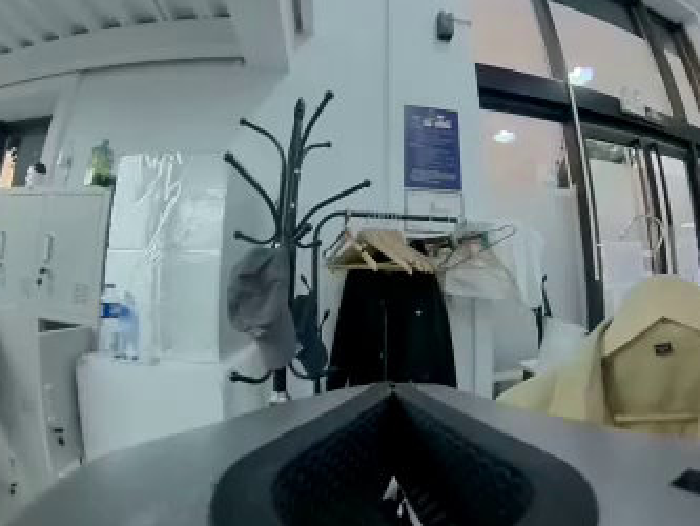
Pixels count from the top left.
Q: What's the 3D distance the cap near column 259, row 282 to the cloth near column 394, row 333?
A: 65.2 cm
